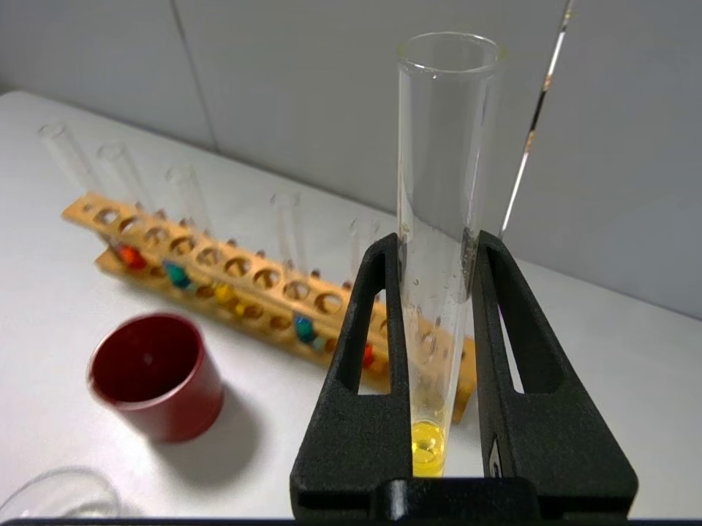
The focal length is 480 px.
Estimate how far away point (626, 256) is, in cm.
48.6
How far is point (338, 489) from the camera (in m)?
0.078
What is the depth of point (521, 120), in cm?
42.9
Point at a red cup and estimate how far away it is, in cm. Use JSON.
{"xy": [153, 377], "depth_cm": 41.0}
